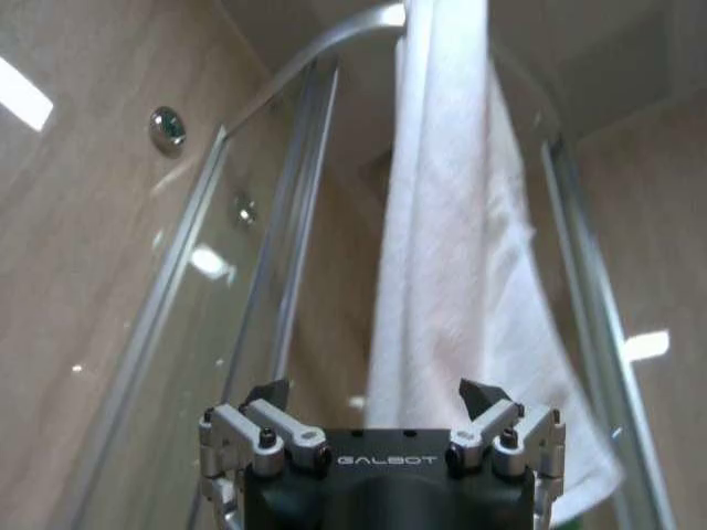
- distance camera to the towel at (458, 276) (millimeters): 386
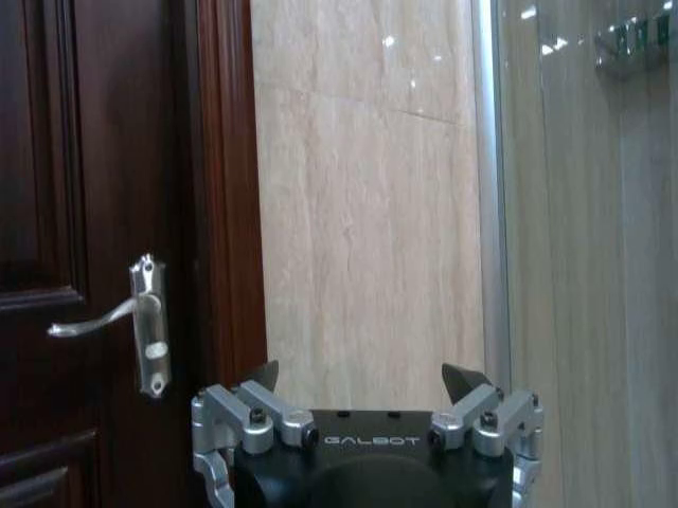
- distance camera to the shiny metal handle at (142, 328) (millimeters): 452
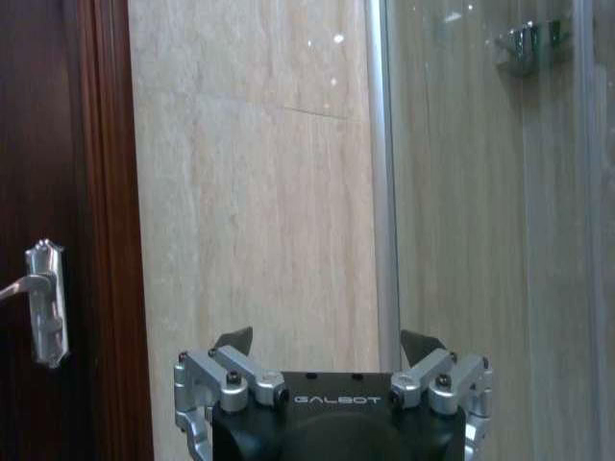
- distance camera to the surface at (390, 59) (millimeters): 735
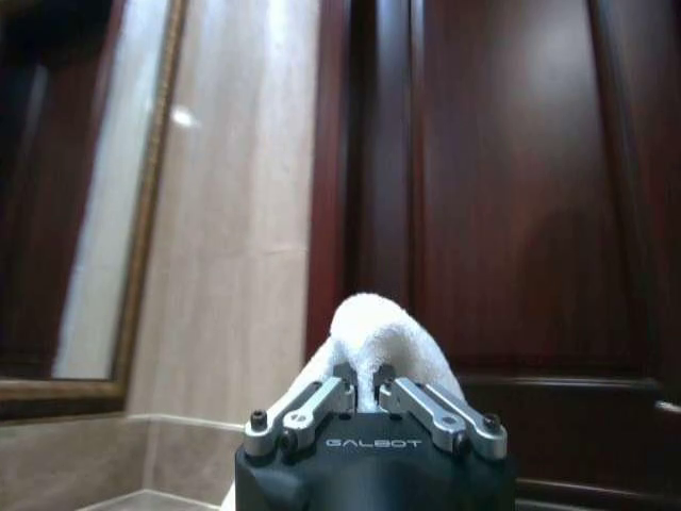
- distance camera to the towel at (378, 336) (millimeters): 203
